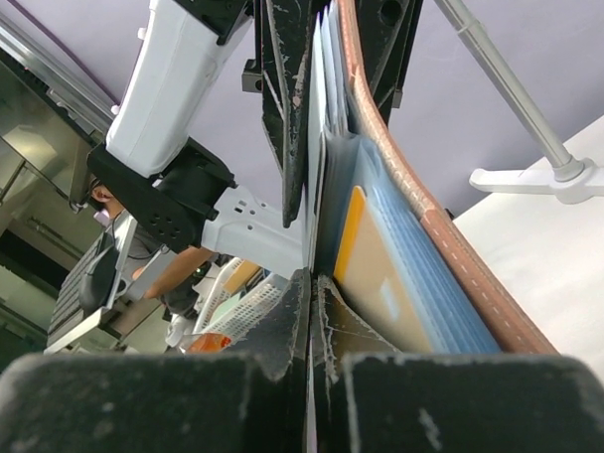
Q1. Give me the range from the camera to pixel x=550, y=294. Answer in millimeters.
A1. 465 millimeters.

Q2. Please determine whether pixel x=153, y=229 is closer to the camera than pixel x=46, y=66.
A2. Yes.

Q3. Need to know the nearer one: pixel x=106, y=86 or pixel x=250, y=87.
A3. Pixel x=250, y=87.

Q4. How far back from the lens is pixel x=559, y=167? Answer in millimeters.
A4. 521 millimeters.

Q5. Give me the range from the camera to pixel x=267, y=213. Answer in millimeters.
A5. 447 millimeters.

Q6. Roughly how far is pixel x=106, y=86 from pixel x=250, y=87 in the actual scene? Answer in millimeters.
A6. 598 millimeters.

